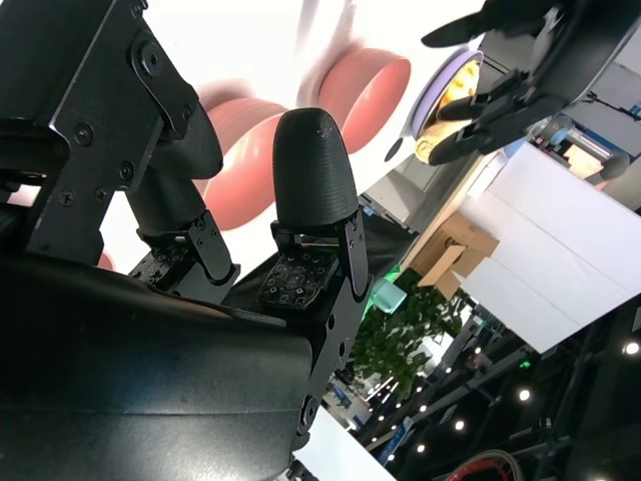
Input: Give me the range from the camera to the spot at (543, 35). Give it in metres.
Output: ~0.278 metres
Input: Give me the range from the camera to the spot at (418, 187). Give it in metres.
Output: ~2.104 metres
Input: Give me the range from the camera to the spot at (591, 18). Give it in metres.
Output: ~0.237 metres
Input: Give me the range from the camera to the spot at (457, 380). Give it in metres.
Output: ~4.445 metres
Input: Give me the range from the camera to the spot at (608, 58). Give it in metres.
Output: ~0.245 metres
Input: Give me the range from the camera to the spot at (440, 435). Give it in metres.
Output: ~4.315 metres
